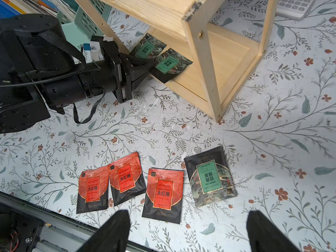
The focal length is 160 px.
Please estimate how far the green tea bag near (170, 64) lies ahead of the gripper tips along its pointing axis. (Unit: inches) 13.3 in.
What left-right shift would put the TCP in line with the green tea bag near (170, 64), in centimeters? My estimate is 4.8 cm left.
